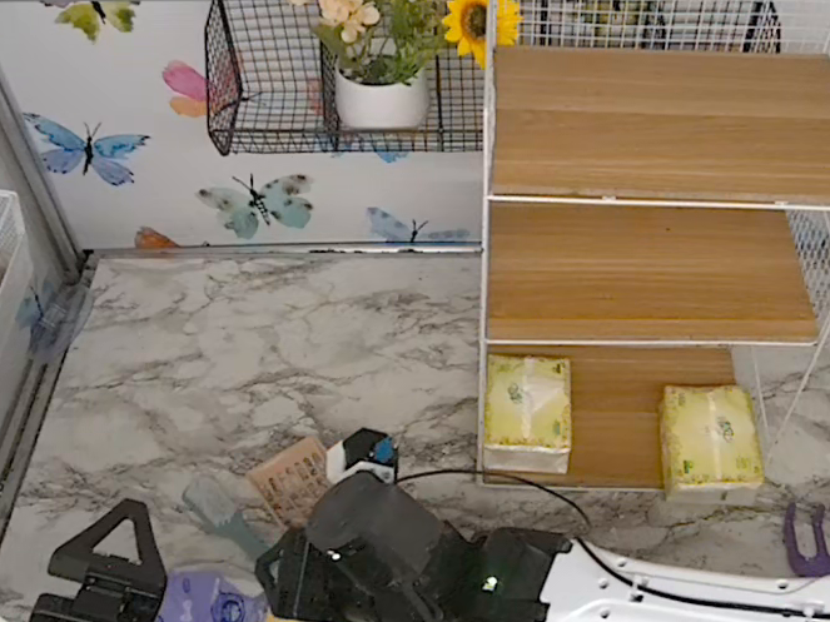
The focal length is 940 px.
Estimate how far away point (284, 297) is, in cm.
119.7
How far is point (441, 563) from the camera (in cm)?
60.5
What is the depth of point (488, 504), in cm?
100.5
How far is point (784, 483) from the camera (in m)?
1.016
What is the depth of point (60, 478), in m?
1.024
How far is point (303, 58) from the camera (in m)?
0.906
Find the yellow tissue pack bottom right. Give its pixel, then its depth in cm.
(710, 432), 98.8 cm
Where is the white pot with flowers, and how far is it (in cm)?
(394, 16), 87.8 cm
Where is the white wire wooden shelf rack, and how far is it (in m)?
(686, 179), 0.709 m
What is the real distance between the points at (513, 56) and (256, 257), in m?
0.546
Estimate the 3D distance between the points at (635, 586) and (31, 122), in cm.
92.6
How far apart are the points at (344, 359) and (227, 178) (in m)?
0.282
